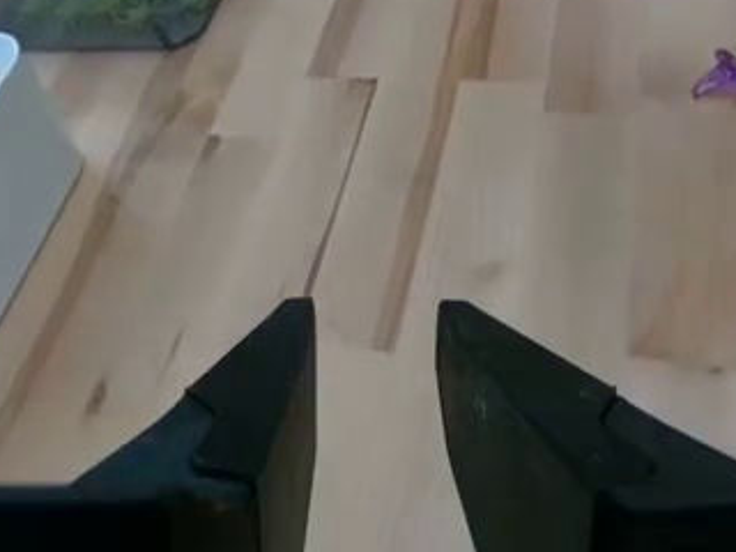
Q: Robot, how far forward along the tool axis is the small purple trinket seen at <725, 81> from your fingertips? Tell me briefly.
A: Roughly 24.3cm ahead of the tips.
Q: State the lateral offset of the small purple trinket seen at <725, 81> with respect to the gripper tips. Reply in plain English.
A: 18.0cm to the right to line up with the small purple trinket seen at <725, 81>.
